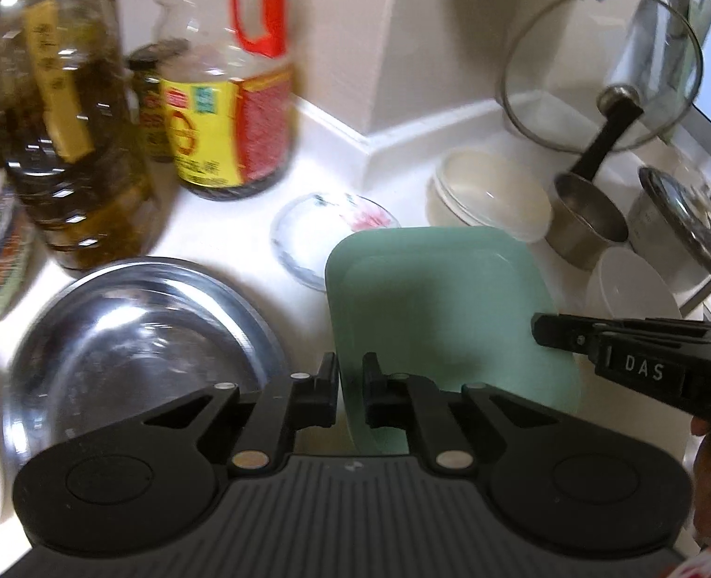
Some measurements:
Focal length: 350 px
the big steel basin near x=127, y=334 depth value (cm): 19.5
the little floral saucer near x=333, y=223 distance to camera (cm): 29.0
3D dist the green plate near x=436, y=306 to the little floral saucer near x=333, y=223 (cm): 13.2
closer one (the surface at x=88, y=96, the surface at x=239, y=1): surface at x=88, y=96
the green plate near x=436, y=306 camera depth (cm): 19.6
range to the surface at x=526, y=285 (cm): 20.4
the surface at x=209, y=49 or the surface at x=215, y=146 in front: surface at x=209, y=49
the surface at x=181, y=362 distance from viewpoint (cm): 20.1
